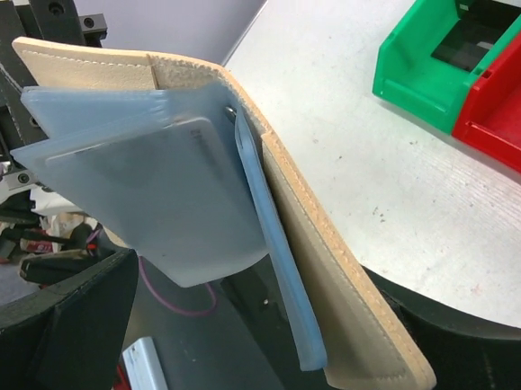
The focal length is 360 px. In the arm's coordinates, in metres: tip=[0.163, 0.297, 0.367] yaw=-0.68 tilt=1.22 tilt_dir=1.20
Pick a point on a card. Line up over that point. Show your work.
Card: at (159, 189)
Spot straight below the gripper: (425, 285)
Offset right in the image ≈ -0.003 m
Offset up in the image ≈ 0.022 m
Image right, in the arm's axes = (cos(yaw), sin(yaw)) = (cos(-0.68), sin(-0.68)) = (0.778, -0.629)
Image up, in the arm's axes = (-sin(yaw), cos(yaw)) = (0.629, 0.778)
Move = offset right · image right + offset up · image up = -0.003 · (0.778, -0.629) + 0.022 · (0.629, 0.778) = (0.012, 0.019) m
New position = tip + move = (0.163, 0.297) + (0.012, 0.019) = (0.175, 0.316) m
Length of the move = √(0.012² + 0.019²) = 0.022 m
Already lined up (within 0.02 m)? 0.022 ≥ 0.02, so no
